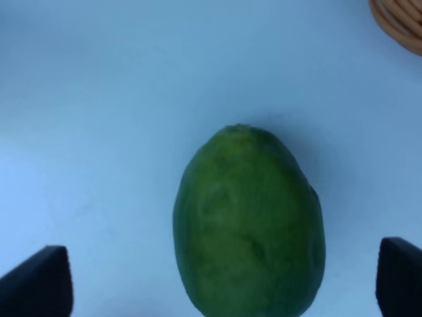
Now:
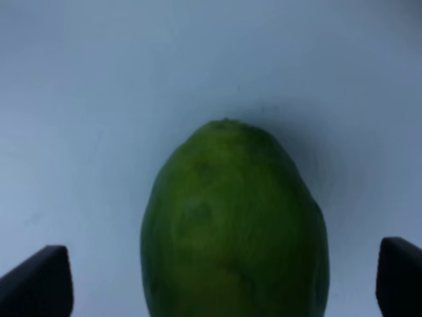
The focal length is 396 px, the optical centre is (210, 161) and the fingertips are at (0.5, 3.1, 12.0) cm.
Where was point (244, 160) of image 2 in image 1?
[253, 155]
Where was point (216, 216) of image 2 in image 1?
[232, 197]
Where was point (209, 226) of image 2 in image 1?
[226, 205]
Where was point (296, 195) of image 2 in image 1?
[293, 179]
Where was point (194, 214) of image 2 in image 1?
[215, 196]
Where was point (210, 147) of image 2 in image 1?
[226, 145]
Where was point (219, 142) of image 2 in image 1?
[233, 142]
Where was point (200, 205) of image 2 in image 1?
[219, 189]
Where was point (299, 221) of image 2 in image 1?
[296, 198]
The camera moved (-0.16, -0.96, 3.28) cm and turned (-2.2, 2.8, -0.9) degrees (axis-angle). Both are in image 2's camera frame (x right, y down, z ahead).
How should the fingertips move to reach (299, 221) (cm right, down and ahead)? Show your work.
Same point in image 1: (296, 198)
Lens distortion: small
Corrected for the turn = (296, 198) rotated by (2.2, -2.8, 0.9) degrees = (275, 184)
Disparity in y = 184 - 221 = -37 px
Pixels from centre = 184 - 161 = 23 px
Depth = (focal length * move down - pixels from centre * move ahead) / disparity = (396 * (-0.96) - 23 * 3.28) / (-37) = (-380.16 - 75.44) / (-37) = -455.6 / (-37) = 12.3 cm
Right of the camera = (x - centre x) * depth / focal length = (299 - 210) * 12.3 / 396 = 2.8 cm
Down from the camera = (y - centre y) * depth / focal length = (221 - 161) * 12.3 / 396 = 1.9 cm
From the fingertips = (right, down, depth) - fingertips = (2.8, 1.9, 12.3) - (0.5, 3.1, 12.0) = (2.3, -1.2, 0.3) cm
If I closed now, would that point be between the fingertips? maybe
